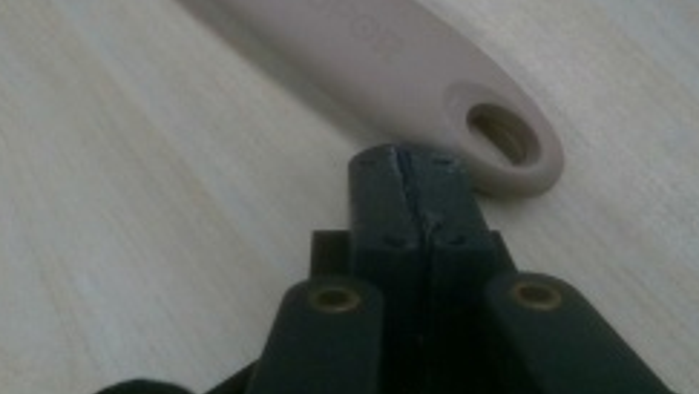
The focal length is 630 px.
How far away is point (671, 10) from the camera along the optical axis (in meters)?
0.121

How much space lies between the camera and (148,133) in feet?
0.449

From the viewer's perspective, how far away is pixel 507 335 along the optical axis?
0.209ft

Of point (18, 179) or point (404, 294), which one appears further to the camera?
point (18, 179)

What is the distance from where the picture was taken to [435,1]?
0.128m

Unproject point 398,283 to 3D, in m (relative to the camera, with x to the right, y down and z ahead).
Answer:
(0.006, 0.010, 0.075)

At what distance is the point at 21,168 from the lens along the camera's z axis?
0.463ft

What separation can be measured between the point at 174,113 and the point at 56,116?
0.029m

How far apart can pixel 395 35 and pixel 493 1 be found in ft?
0.077

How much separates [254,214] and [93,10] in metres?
0.062

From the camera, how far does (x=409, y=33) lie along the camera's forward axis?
12.0 cm

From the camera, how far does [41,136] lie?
0.141 metres

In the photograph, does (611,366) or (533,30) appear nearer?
(611,366)

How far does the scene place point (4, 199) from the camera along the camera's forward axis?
0.463 ft

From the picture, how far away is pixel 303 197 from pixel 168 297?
36 millimetres

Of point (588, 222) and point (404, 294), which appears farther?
point (588, 222)

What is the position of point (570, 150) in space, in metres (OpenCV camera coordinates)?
(0.043, -0.009, 0.122)

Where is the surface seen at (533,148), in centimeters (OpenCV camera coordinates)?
(3.5, -0.9, 11.8)

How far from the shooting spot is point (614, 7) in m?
0.123

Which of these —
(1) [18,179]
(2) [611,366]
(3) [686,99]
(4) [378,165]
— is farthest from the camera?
(1) [18,179]

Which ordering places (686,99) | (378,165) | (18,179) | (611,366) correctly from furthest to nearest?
(18,179), (686,99), (378,165), (611,366)

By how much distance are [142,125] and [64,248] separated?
32 millimetres
